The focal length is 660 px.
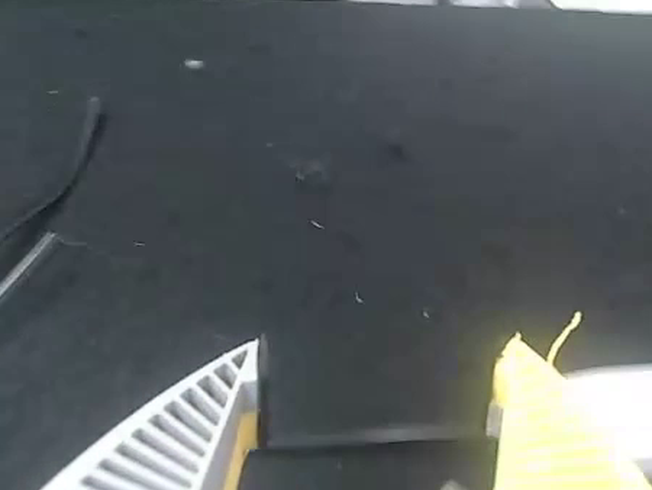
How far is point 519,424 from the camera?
95 millimetres

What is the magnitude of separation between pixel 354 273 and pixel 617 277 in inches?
4.41

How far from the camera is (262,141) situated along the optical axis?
0.315 meters

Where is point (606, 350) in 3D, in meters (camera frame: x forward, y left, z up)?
(0.250, -0.106, -0.039)

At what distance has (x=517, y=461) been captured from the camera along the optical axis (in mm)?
86

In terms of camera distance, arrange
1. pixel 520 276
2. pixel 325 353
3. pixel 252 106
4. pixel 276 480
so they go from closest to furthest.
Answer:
pixel 276 480 < pixel 325 353 < pixel 520 276 < pixel 252 106

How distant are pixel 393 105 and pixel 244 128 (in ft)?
0.270

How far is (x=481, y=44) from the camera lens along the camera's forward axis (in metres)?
0.401

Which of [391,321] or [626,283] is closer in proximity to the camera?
[391,321]

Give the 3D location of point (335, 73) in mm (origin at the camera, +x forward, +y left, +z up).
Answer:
(362, -5, 95)

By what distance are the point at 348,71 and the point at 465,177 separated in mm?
99

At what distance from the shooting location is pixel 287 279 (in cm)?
25.7

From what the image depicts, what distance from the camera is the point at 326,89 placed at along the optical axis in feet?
1.151

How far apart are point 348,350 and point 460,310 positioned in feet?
0.161

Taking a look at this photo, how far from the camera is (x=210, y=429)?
0.094m

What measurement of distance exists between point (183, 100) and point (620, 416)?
0.241m

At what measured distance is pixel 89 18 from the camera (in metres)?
0.378

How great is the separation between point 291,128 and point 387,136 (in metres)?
0.048

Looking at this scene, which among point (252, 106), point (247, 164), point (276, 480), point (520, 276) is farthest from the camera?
point (252, 106)

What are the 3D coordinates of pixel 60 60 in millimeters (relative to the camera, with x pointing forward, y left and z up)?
(346, 140, 97)

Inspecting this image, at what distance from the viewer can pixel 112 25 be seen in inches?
14.75

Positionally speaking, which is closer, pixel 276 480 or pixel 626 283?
pixel 276 480

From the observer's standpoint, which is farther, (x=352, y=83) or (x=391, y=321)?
(x=352, y=83)
